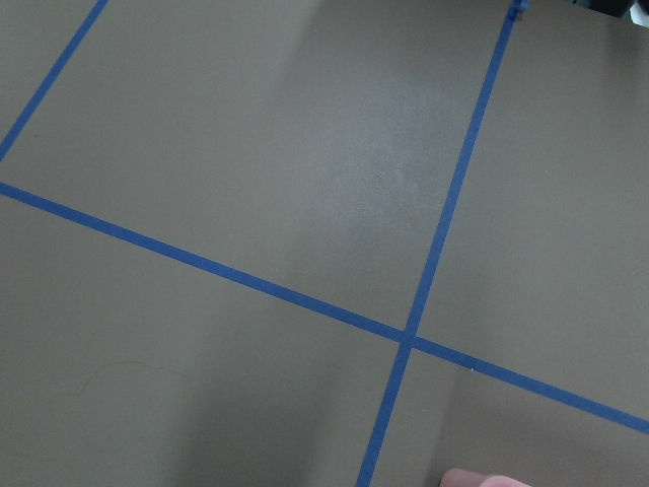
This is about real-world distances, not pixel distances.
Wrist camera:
**how far away is the point at [260, 306] from the point at [516, 189]
A rough figure will do.**
Approximately 0.25 m.

**Depth to the point at [516, 189], please. A rough figure will do.**
It's roughly 0.43 m from the lens.

**how far away is the point at [510, 331] from the camera in this shot
A rough figure will do.**
Depth: 0.39 m.

**What distance separates the point at [310, 60] from the camera? A rough figure will do.**
Depth: 0.46 m.

**Say the depth of the point at [341, 324]. A rough figure will do.**
It's roughly 0.39 m from the lens.

**Report the depth value at the point at [349, 156]. A rough figure will do.**
The point at [349, 156] sits about 0.43 m away.

